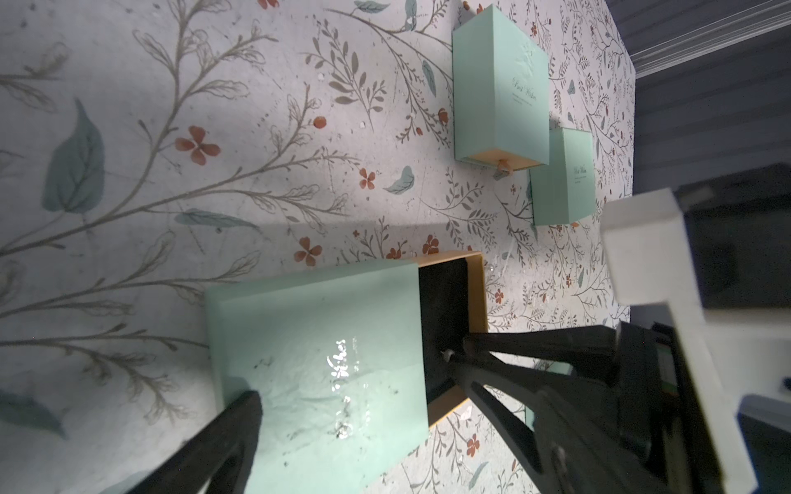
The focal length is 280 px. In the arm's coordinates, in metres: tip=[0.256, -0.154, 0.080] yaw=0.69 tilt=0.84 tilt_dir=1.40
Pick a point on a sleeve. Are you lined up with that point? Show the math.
Sleeve: at (317, 359)
Spot straight below the gripper: (354, 379)
Offset right in the image ≈ -0.017 m
Offset up in the image ≈ 0.011 m
Image right, in the arm's axes = (cos(yaw), sin(yaw)) = (cos(0.69), sin(0.69)) = (0.771, 0.637)
Image up, in the arm's axes = (-sin(yaw), cos(yaw)) = (-0.637, 0.771)
Move = offset right * image right + offset up * image up = -0.017 * (0.771, 0.637) + 0.011 * (-0.637, 0.771) = (-0.020, -0.002) m
Goal = tip + move = (0.256, -0.154) + (-0.020, -0.002) = (0.236, -0.156) m
Length of the move = sqrt((-0.020)^2 + (-0.002)^2) = 0.02010 m
Lined up (within 0.02 m)? 0.02010 >= 0.02, so no
